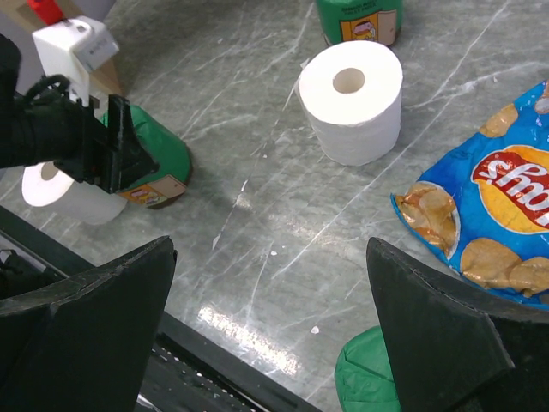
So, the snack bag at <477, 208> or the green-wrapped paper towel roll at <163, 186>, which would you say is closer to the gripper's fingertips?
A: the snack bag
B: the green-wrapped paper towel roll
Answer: A
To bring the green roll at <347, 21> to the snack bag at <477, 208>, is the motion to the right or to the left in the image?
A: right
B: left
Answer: A
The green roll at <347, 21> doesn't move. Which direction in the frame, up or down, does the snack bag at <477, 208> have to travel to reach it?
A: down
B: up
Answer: B
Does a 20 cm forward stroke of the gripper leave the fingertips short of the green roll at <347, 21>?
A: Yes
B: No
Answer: A
